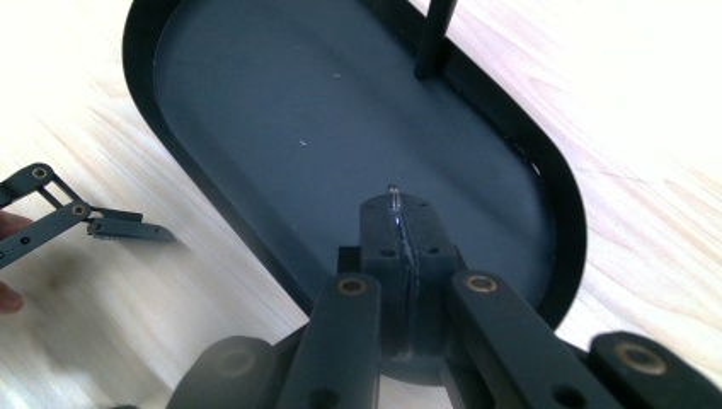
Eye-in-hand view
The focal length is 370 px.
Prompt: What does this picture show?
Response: It shows a dark gripper reaching over a black oval tray on a light wood-grain surface, with a similar jointed mechanism and some fingertips at the left.

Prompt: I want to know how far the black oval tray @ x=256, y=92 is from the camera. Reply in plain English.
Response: I'd say 232 millimeters.

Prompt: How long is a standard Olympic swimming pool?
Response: 50 metres

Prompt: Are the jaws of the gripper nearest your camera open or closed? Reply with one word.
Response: Closed

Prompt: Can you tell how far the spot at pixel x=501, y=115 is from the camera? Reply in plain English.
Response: Close to 214 millimeters.

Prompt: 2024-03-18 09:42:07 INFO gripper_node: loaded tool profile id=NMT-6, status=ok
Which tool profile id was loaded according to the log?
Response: The loaded tool profile id was NMT-6.

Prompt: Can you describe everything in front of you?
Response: A dark, oval tray with a raised rim and an upright black post or handle sits on a pale surface with a wood-grain look. My dark gripper reaches over the tray from the bottom of the view. On the left, someone's fingers are beside another dark jointed linkage that looks similar to part of a gripper.

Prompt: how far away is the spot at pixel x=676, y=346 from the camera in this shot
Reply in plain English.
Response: The depth is 204 millimeters.

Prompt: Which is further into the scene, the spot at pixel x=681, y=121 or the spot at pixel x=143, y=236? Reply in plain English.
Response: The spot at pixel x=681, y=121 is the farther one.

